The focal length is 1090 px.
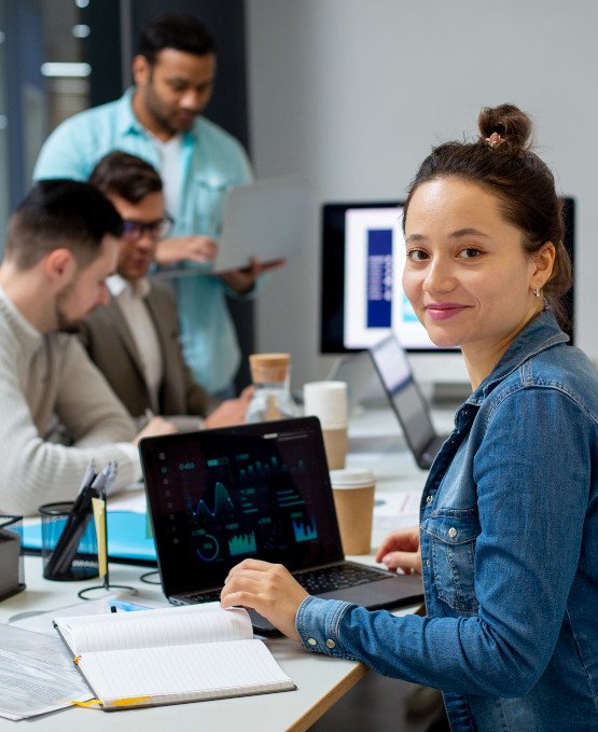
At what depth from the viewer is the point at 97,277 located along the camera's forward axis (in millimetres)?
2428

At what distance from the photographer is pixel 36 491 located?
1942 millimetres

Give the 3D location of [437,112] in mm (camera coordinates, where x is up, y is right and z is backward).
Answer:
(915, 502, -3941)

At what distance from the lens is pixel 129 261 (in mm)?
3064

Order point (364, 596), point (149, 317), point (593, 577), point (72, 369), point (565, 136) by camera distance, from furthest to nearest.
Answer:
point (565, 136), point (149, 317), point (72, 369), point (364, 596), point (593, 577)

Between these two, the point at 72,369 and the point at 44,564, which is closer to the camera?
the point at 44,564

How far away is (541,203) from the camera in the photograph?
1.20 meters

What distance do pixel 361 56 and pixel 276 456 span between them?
280 cm

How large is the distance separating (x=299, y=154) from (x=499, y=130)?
2927 millimetres

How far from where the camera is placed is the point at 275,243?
3.27m

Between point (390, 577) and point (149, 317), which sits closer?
point (390, 577)

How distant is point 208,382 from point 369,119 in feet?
3.79

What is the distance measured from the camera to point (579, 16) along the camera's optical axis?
3814 mm

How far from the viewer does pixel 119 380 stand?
9.62 ft

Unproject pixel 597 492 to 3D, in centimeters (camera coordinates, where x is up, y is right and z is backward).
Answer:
(-13, 30, -111)

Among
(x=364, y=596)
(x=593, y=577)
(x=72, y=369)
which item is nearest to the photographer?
(x=593, y=577)

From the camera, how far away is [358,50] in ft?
13.2

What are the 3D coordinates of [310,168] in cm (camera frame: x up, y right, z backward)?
(75, 4, -414)

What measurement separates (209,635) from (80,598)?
303mm

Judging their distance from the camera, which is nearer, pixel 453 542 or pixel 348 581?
pixel 453 542

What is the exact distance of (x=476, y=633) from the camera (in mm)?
1091

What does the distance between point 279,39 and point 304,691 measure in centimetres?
335

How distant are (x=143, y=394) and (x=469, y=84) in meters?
1.79
